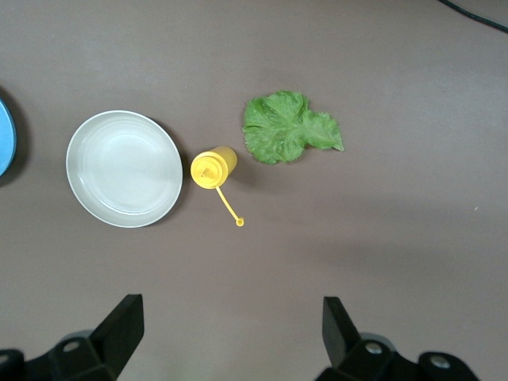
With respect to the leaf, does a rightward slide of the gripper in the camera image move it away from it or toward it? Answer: toward it
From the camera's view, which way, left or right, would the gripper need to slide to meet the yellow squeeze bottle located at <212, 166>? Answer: left
